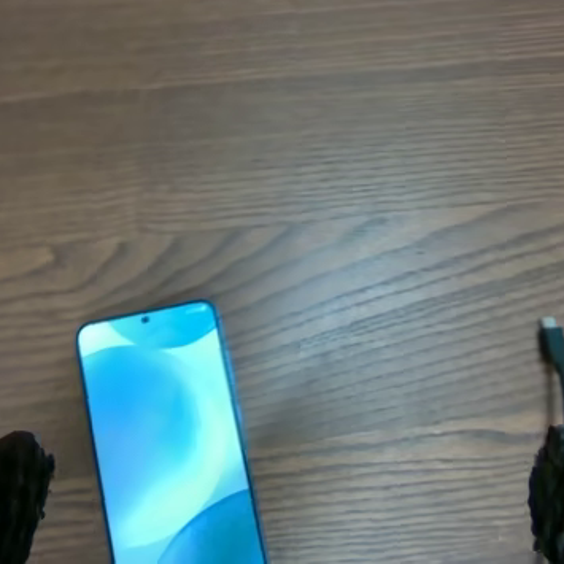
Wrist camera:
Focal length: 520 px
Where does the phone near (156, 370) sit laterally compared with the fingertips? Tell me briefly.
Roughly 73 mm left for the phone near (156, 370).
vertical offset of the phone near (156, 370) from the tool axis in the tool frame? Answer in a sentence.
Move the gripper 90 mm down.
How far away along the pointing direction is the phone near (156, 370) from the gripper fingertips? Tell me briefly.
Roughly 150 mm.
